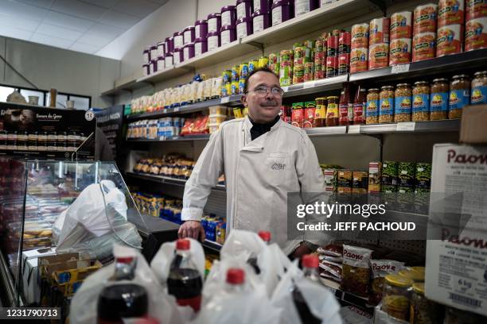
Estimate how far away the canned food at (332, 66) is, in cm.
221.7
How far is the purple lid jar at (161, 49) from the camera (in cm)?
451.0
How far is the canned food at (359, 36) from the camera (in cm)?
202.3
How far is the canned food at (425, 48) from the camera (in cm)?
174.7
